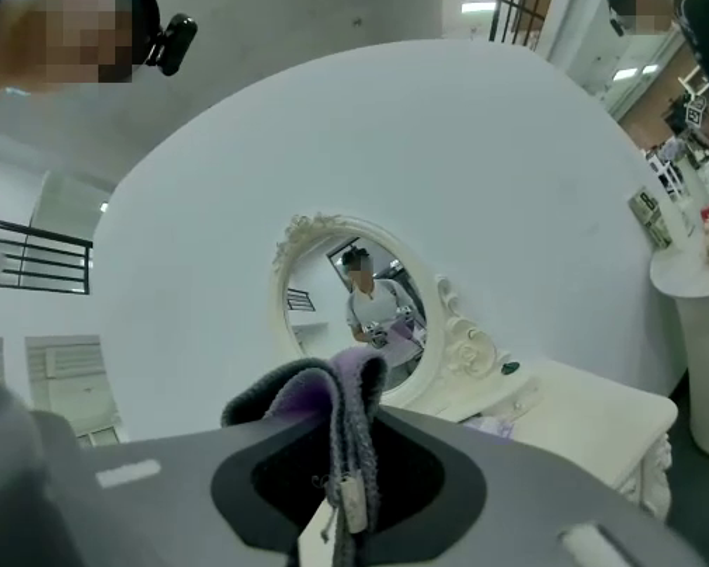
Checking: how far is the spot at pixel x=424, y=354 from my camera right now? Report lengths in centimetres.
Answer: 59.9 centimetres
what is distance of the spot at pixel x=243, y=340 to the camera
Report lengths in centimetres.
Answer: 74.1 centimetres
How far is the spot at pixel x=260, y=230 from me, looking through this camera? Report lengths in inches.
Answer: 31.2 inches
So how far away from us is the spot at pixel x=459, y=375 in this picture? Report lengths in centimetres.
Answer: 54.6 centimetres
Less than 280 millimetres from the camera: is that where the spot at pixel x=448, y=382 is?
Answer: no
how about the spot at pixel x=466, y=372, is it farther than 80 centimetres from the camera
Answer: no
